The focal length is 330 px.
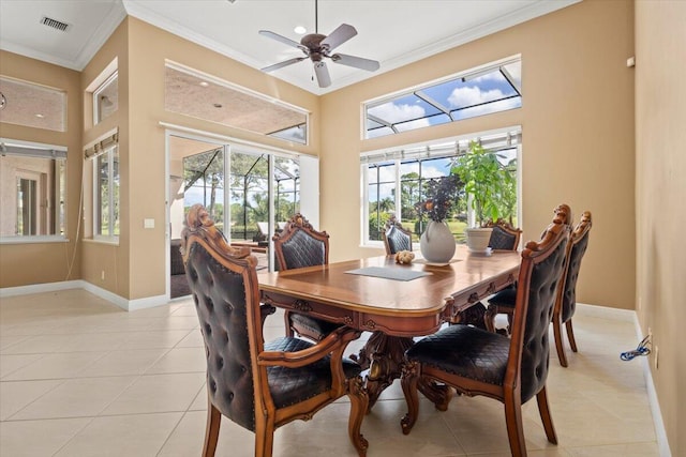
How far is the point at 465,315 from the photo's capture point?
8.86ft

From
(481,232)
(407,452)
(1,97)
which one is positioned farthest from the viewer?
(1,97)

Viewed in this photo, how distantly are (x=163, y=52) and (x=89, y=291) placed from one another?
3685 mm

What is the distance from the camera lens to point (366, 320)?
4.17 feet

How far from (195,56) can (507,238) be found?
15.2 ft

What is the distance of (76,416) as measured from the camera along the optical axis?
184 cm

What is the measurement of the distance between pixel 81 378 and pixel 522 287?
280 cm

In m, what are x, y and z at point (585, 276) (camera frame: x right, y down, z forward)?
(2.67, 0.53, 3.68)

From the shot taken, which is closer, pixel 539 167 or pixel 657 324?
pixel 657 324

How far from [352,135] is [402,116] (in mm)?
976

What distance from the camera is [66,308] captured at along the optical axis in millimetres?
4148

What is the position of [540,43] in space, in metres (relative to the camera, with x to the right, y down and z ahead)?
(2.34, -2.20, 3.96)

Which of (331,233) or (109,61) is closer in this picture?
(109,61)

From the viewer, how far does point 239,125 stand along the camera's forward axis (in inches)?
206

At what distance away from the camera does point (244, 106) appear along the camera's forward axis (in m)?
5.32

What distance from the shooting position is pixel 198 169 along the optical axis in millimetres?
4828

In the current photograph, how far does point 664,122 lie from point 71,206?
7.05 m

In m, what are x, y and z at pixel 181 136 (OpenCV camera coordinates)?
(-2.18, -1.24, 4.51)

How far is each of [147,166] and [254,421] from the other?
13.1ft

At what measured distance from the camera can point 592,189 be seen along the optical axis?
11.9ft

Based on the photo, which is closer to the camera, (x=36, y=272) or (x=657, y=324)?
(x=657, y=324)

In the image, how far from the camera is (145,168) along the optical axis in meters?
4.15

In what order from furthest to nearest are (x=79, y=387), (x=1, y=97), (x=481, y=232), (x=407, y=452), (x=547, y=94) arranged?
(x=1, y=97) → (x=547, y=94) → (x=481, y=232) → (x=79, y=387) → (x=407, y=452)
